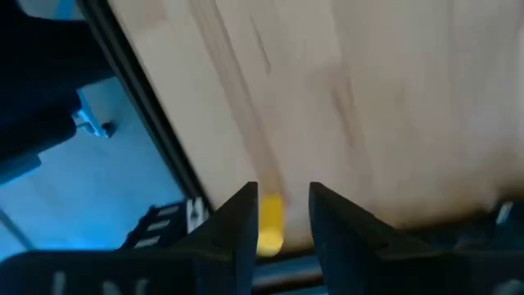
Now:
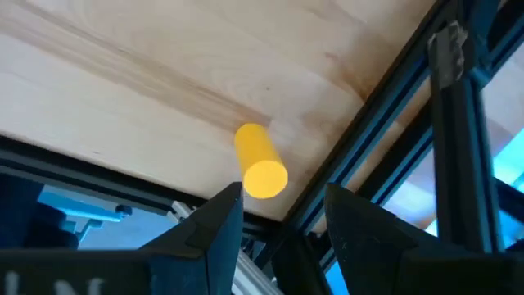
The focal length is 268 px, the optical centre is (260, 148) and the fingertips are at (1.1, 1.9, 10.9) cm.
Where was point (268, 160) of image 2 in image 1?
[276, 229]
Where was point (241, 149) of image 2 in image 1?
[265, 209]
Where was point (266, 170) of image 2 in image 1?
[273, 236]
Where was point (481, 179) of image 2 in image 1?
out of view
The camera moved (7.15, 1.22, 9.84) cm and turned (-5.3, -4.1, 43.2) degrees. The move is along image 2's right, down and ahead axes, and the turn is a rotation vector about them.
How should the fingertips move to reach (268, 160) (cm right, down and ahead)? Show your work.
Match in image 1: (276, 229)
Lens distortion: small
Corrected for the turn = (276, 229) rotated by (5.3, 4.1, -43.2) degrees = (335, 166)
Parallax in x = 335 − 268 = 67 px
Pixels from centre = 335 − 260 = 75 px
Depth = (focal length × move right − pixels from centre × move ahead) ÷ parallax = (268 × 7.15 − 75 × 9.84) ÷ 67 = (1916.2 − 738) ÷ 67 = 1178.2 ÷ 67 = 17.6 cm
Right of the camera = (x − centre x) × depth ÷ focal length = (268 − 260) × 17.6 ÷ 268 = 0.5 cm
Down from the camera = (y − centre y) × depth ÷ focal length = (160 − 148) × 17.6 ÷ 268 = 0.8 cm
Offset = (right, down, depth) − fingertips = (0.5, 0.8, 17.6) − (1.1, 1.9, 10.9) = (-0.6, -1.1, 6.7) cm
Is that point where the fingertips would close? no
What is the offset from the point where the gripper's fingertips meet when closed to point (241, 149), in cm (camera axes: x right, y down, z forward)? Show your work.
Match in image 1: (265, 209)
Lens distortion: small
Corrected for the turn = (265, 209) rotated by (5.3, 4.1, -43.2) degrees = (314, 159)
Parallax in x = 314 − 241 = 73 px
Pixels from centre = 314 − 260 = 54 px
Depth = (focal length × move right − pixels from centre × move ahead) ÷ parallax = (268 × 7.15 − 54 × 9.84) ÷ 73 = (1916.2 − 531.36) ÷ 73 = 1384.84 ÷ 73 = 19.0 cm
Right of the camera = (x − centre x) × depth ÷ focal length = (241 − 260) × 19.0 ÷ 268 = -1.3 cm
Down from the camera = (y − centre y) × depth ÷ focal length = (149 − 148) × 19.0 ÷ 268 = 0.1 cm
Offset = (right, down, depth) − fingertips = (-1.3, 0.1, 19.0) − (1.1, 1.9, 10.9) = (-2.4, -1.8, 8.1) cm
Is that point where the fingertips would close? no
